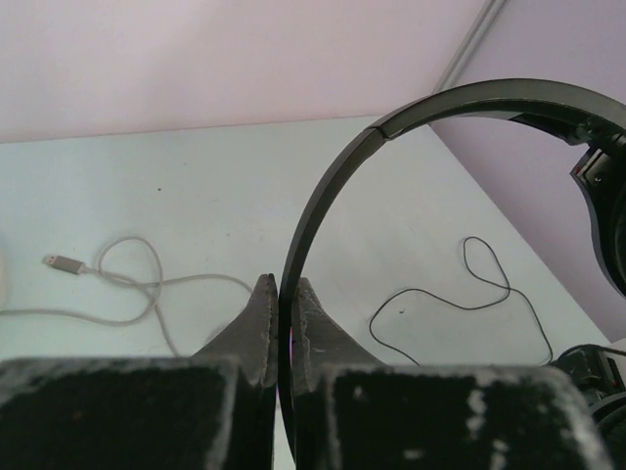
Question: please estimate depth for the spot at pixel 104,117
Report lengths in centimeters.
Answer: 67.6 cm

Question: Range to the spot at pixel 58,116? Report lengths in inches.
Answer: 25.1 in

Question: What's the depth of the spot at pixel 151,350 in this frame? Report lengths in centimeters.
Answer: 51.0 cm

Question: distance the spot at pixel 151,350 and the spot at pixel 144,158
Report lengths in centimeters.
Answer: 33.5 cm

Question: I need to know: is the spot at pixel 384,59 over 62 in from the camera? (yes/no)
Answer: no

